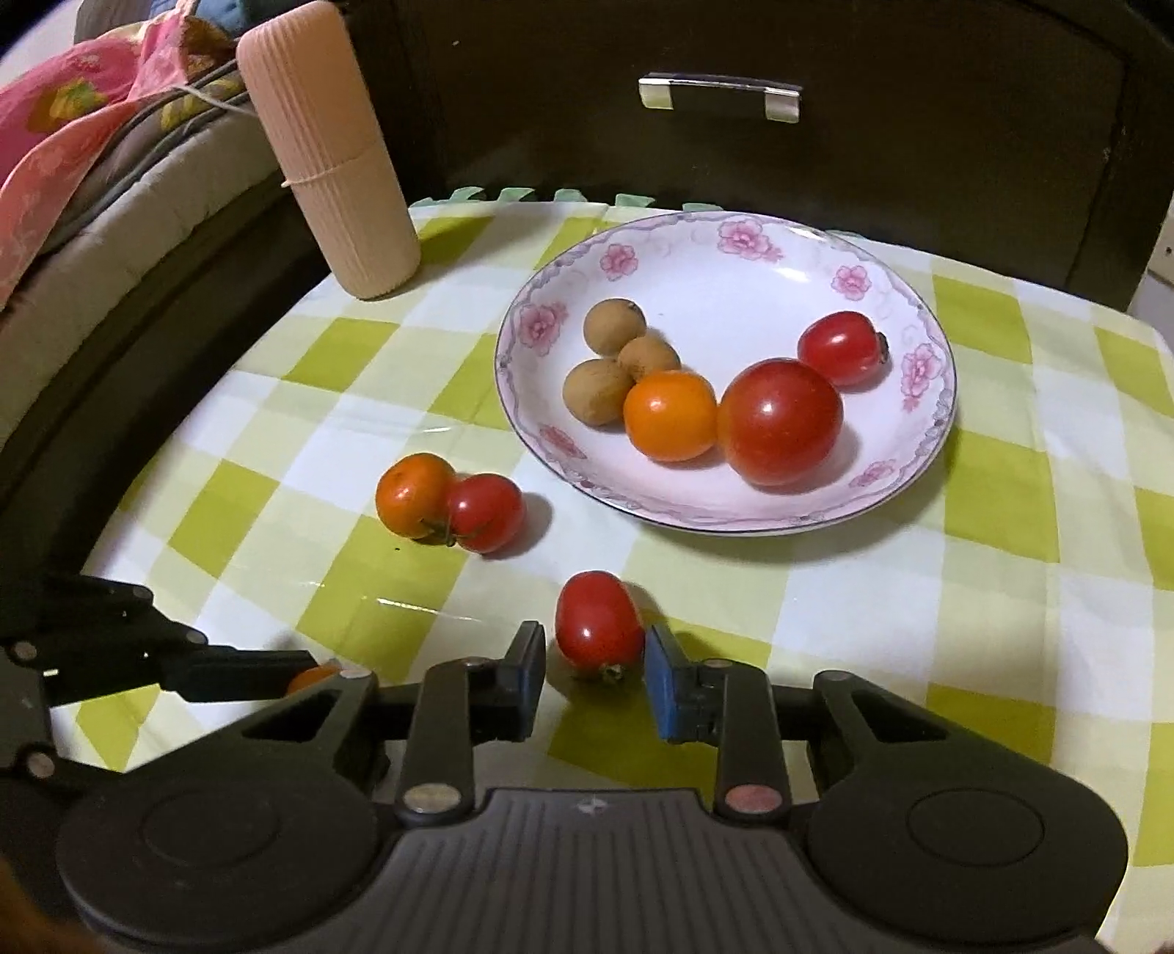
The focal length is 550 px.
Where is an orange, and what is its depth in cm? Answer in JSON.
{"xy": [413, 494], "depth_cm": 18.7}
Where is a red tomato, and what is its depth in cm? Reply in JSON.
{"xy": [599, 632], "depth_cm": 13.4}
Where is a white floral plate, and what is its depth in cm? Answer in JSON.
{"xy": [734, 272], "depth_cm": 24.5}
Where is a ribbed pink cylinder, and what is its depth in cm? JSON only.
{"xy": [331, 147], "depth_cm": 20.9}
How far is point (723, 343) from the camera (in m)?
0.228
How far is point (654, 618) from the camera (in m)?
0.177
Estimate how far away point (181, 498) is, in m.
0.235
